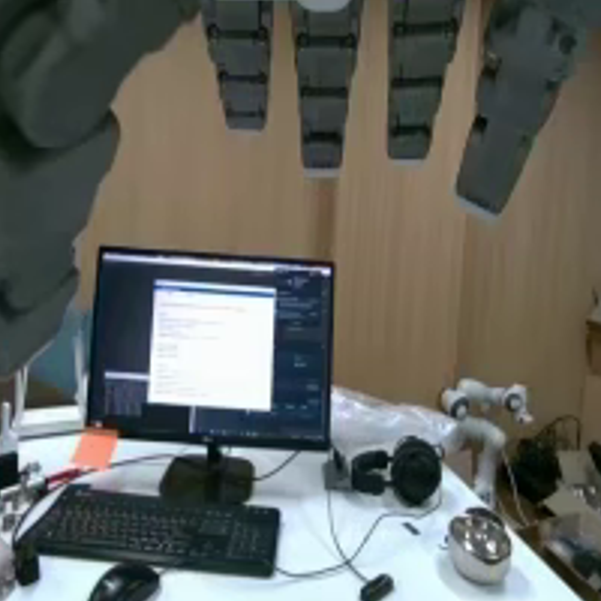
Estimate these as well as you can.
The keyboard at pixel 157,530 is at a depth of 75 centimeters.
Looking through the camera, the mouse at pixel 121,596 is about 60 centimeters away.
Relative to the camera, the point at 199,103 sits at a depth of 248 centimeters.
